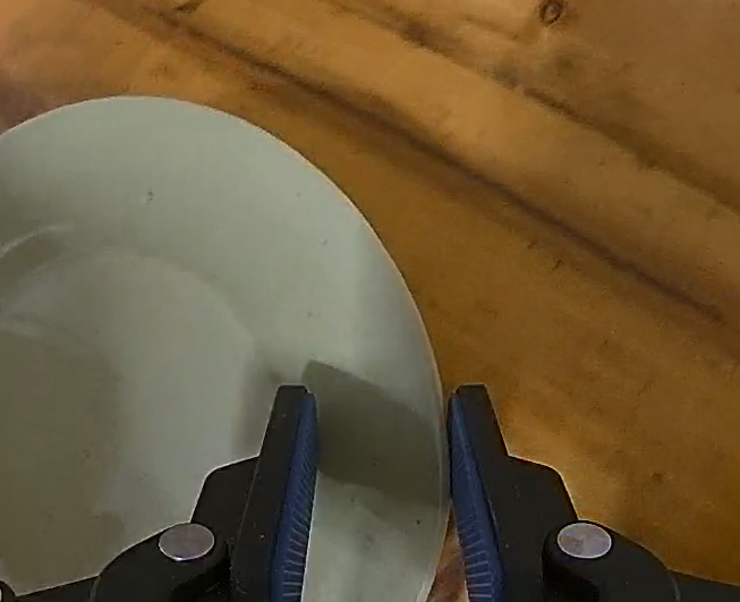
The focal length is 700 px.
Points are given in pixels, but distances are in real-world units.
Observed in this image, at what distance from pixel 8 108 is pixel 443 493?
220 mm

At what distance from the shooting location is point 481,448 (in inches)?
4.05

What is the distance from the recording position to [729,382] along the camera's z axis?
0.159m

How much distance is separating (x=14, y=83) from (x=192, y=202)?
15.8cm

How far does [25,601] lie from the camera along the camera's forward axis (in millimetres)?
72

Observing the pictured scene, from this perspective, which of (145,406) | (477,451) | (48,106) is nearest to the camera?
(477,451)

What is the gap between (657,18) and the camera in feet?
0.627

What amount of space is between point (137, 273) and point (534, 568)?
106mm

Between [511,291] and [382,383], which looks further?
[511,291]

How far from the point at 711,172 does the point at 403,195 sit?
0.087 meters

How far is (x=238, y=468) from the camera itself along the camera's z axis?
98 mm

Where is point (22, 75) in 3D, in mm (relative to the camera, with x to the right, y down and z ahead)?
(-138, -86, 241)

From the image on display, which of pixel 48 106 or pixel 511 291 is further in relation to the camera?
pixel 48 106

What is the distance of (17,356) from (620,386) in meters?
0.147

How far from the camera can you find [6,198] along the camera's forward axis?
0.149m

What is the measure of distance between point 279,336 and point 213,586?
2.54 inches

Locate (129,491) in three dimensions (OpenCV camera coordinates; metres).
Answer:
(-0.053, 0.043, 0.144)

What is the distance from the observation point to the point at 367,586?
119 mm

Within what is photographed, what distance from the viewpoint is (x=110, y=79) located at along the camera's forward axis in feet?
0.749

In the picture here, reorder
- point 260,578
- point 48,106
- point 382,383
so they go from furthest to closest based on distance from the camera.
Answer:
1. point 48,106
2. point 382,383
3. point 260,578

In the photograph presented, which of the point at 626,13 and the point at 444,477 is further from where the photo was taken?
the point at 626,13

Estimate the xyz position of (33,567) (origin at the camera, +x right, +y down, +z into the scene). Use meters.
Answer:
(-0.079, 0.065, 0.144)

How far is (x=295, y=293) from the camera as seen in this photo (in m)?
0.133
